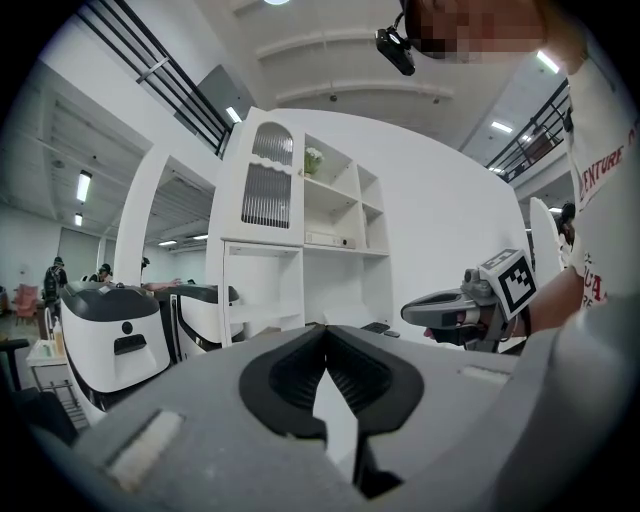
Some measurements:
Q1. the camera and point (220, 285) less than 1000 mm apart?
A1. Yes.

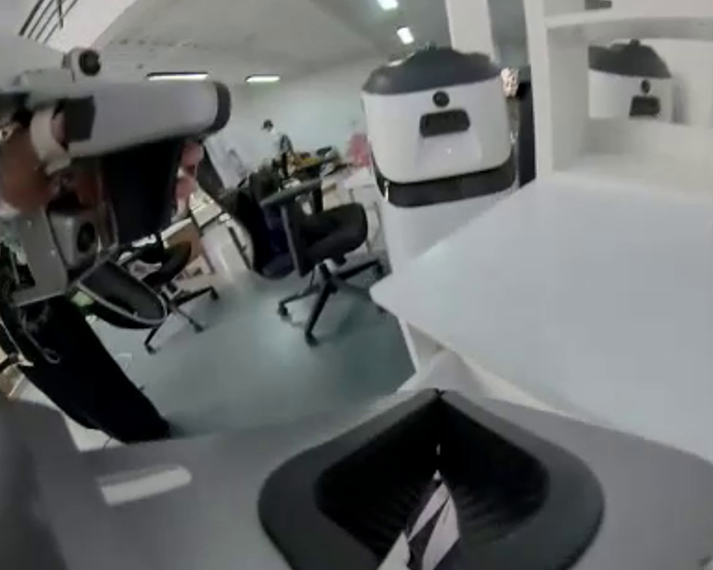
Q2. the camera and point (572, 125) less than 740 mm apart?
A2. Yes.

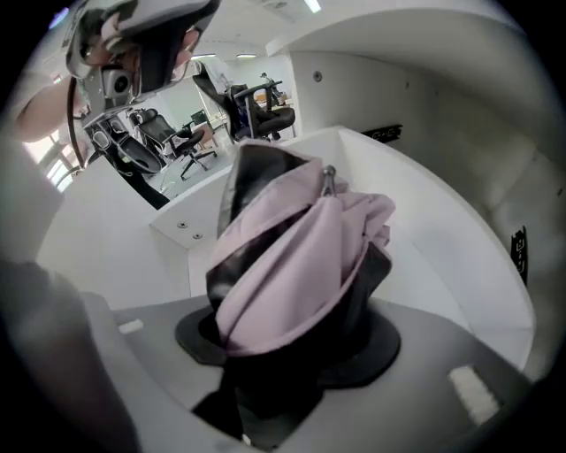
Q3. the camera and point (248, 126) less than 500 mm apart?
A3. No.

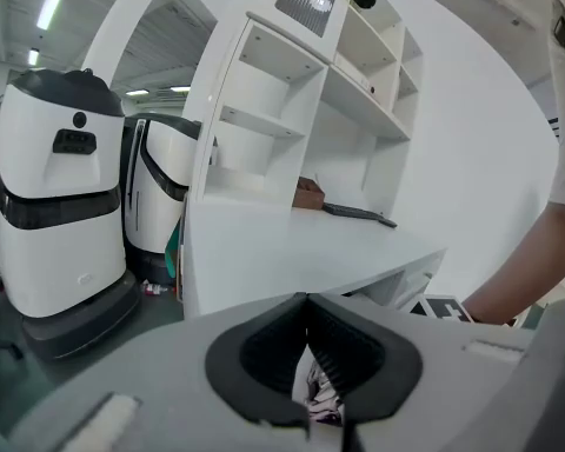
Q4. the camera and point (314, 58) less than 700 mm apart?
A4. Yes.

